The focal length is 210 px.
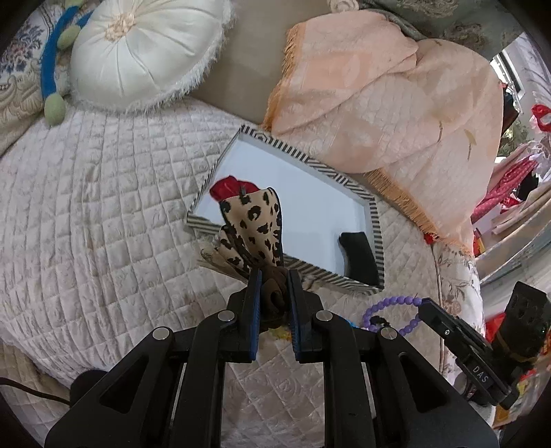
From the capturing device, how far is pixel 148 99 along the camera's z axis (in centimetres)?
29.8

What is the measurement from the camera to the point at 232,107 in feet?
1.539

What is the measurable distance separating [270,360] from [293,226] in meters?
0.204

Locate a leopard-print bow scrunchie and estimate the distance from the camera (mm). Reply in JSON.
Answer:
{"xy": [255, 224], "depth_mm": 126}

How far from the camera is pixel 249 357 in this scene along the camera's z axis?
6.2 cm

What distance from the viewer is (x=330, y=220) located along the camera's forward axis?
38.9 cm

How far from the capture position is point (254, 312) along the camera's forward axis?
7.9 cm

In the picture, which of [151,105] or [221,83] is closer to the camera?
[151,105]

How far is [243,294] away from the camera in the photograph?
0.096 meters

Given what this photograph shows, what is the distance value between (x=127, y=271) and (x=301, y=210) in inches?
11.31

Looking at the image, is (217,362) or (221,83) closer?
(217,362)

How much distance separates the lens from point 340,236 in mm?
370

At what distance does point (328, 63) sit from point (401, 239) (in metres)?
0.456

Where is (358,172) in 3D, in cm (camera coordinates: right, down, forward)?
(21.0, -13.2, 47.9)

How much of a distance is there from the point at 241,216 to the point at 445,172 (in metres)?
0.596

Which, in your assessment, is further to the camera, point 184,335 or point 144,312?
point 144,312

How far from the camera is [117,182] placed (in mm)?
247

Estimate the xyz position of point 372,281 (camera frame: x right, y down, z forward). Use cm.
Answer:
(16.0, 8.8, 30.9)
